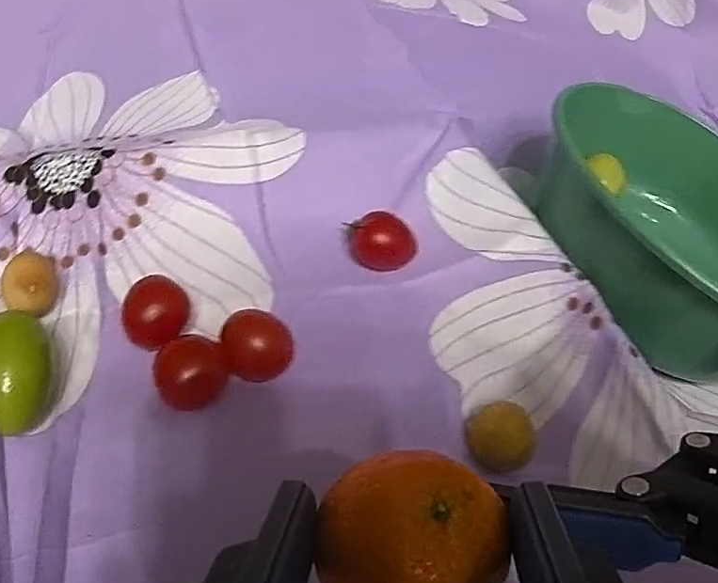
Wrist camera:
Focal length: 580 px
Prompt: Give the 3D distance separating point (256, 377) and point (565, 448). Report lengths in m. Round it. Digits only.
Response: 0.13

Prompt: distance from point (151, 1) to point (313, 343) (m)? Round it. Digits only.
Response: 0.34

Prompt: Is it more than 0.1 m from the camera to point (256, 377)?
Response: Yes.

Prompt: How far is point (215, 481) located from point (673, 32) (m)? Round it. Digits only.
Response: 0.82

